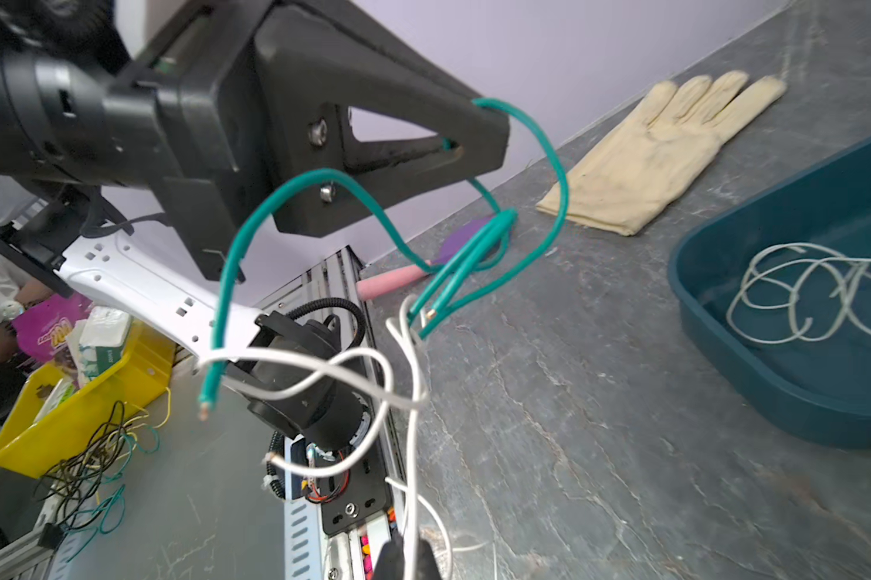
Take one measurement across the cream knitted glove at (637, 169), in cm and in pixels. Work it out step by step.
True span ~ 24.9 cm
Edges: (582, 224), (737, 71)
Span in pixels = sqrt((737 - 582)**2 + (224 - 71)**2) = 218 px
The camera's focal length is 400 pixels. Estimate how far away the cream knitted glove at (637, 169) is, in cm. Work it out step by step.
Depth = focal length * true span / span in pixels = 400 * 24.9 / 218 = 45.7 cm
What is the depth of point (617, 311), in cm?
36.5
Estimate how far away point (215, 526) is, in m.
0.43
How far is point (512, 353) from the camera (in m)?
0.39
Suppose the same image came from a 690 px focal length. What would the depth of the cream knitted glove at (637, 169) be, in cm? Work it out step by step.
Depth = focal length * true span / span in pixels = 690 * 24.9 / 218 = 78.8 cm
